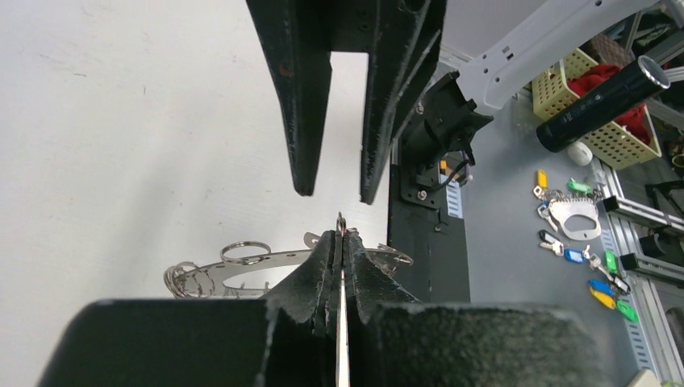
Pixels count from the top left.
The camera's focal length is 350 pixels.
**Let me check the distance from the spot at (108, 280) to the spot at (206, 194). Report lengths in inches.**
~5.0 in

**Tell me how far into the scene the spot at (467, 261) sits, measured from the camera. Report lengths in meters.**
~0.513 m

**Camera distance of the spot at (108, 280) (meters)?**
~0.333 m

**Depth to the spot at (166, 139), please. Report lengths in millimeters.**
~415 mm

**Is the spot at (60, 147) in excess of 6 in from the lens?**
yep

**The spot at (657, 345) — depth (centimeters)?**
~60.3 cm

